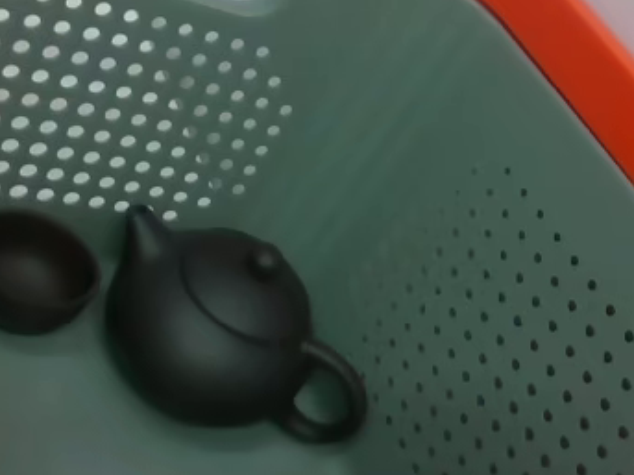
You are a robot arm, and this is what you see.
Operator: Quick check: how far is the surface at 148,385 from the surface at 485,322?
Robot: Around 0.122 metres
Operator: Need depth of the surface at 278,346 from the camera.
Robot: Around 0.414 metres
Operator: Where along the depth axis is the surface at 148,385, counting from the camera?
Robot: Around 0.403 metres
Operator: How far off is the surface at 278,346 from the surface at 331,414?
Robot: Around 0.051 metres
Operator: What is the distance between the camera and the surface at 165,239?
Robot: Around 0.414 metres
